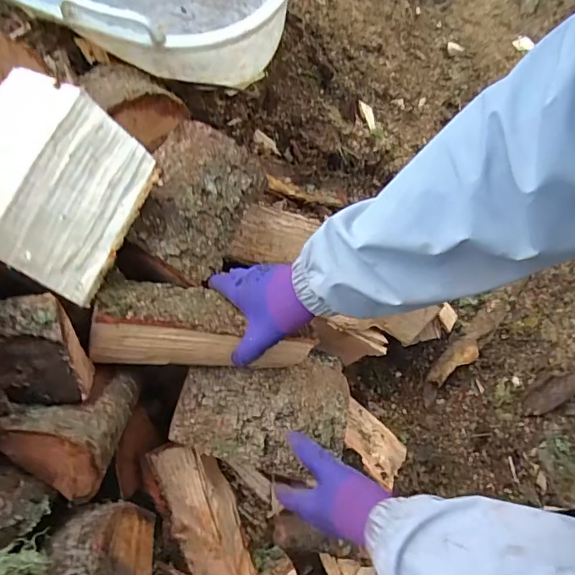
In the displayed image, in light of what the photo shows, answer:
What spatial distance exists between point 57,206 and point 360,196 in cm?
65.8

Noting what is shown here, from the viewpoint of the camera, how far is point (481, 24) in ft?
4.62

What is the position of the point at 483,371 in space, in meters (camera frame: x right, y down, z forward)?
(0.413, 0.183, 1.028)

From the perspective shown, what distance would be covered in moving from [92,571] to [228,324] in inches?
10.18

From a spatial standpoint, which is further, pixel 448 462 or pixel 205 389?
pixel 448 462

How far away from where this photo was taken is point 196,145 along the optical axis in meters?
0.63

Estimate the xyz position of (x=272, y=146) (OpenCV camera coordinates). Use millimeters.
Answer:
(-32, -254, 885)

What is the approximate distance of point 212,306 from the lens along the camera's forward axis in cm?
51.9

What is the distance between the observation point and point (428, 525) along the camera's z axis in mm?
383

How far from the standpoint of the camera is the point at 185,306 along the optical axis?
50.6 cm

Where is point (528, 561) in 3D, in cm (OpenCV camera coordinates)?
(16.4, 19.0, 32.9)

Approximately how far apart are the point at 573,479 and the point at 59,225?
3.515 feet

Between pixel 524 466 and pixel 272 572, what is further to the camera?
pixel 524 466

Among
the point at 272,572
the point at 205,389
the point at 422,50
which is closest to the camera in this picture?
the point at 205,389

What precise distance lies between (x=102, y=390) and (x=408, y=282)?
1.073 ft

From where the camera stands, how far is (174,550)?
57.5 cm

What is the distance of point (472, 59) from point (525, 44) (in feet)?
0.72

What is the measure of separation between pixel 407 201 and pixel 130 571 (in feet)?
1.35

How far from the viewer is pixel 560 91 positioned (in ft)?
0.94

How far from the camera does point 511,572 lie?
1.068ft

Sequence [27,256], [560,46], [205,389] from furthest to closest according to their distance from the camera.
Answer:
1. [205,389]
2. [27,256]
3. [560,46]

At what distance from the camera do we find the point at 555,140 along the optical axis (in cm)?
29.7

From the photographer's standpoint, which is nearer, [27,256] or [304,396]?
[27,256]
